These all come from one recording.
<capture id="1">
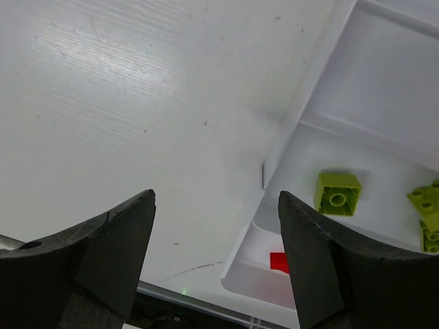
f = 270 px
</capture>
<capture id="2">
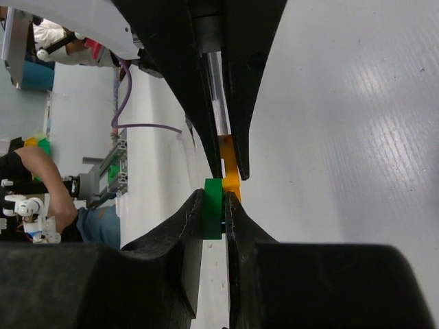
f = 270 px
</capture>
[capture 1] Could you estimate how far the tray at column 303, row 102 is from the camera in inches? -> About 7.2 inches.
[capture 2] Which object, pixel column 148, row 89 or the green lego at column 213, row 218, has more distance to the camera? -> I think pixel column 148, row 89.
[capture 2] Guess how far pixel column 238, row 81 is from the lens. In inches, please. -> 4.4 inches or so.
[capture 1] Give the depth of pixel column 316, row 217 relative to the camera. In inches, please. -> Approximately 4.0 inches.
